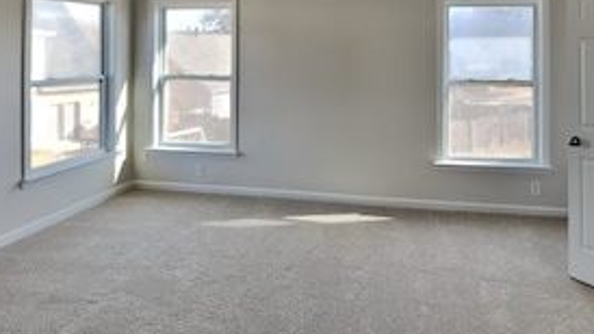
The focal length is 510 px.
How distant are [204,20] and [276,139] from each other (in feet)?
4.86

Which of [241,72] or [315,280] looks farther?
[241,72]

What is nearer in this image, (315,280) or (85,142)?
(315,280)

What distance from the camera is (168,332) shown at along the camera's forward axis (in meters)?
3.01

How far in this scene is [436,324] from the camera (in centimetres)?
292

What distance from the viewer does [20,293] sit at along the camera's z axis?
3548 millimetres

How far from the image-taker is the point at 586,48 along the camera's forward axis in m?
3.01

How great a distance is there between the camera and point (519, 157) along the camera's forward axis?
458 centimetres

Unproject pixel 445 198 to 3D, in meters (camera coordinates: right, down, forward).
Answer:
(1.45, 0.28, 4.81)

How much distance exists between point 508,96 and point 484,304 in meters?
2.21

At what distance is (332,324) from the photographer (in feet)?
9.78

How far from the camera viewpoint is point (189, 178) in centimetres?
567

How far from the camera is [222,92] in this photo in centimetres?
544

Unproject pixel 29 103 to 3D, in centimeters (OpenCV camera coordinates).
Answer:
(-212, -57, 447)

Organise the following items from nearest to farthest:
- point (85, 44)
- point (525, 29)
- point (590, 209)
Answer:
point (590, 209) → point (525, 29) → point (85, 44)

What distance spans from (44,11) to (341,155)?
2.91m

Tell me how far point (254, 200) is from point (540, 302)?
9.74 ft

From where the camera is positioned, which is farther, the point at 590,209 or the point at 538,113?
the point at 538,113

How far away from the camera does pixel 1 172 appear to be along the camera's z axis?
432 centimetres

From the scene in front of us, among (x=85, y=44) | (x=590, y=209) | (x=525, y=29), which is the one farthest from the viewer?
(x=85, y=44)

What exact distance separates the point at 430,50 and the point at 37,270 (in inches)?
138

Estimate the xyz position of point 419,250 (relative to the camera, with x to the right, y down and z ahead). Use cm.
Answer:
(96, 61, 392)

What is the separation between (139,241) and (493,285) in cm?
268
